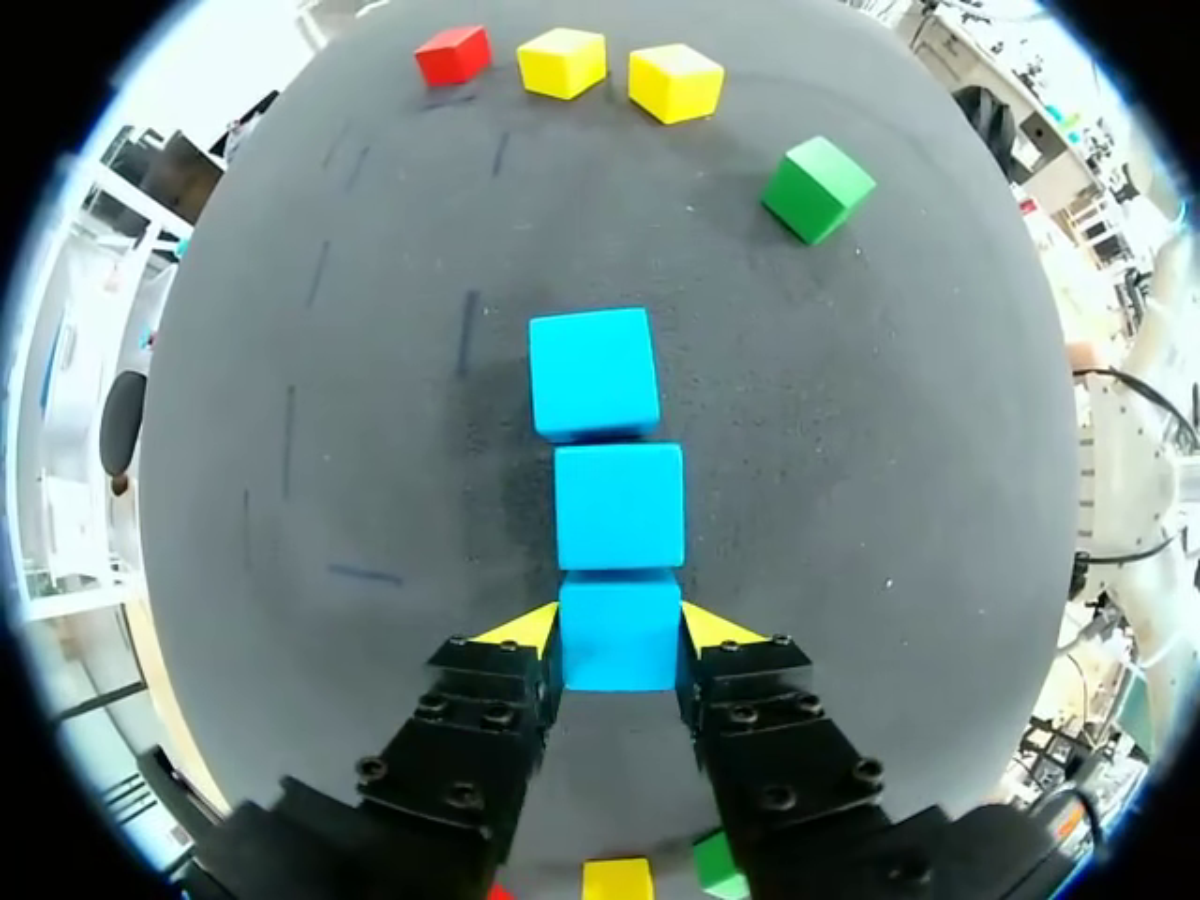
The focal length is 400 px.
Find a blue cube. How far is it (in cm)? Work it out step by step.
Pixel: (593, 379)
Edges: (532, 381), (655, 369)
Apparent size = √((655 - 532)² + (381 - 369)²) = 124 px
True size ≈ 3.0 cm
Distance = focal length × true size / apparent size = 400 × 3.0 / 124 = 9.7 cm
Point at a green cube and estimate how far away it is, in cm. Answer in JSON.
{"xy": [818, 186], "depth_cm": 10.0}
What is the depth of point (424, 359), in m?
0.123
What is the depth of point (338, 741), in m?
0.111
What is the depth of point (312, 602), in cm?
11.6
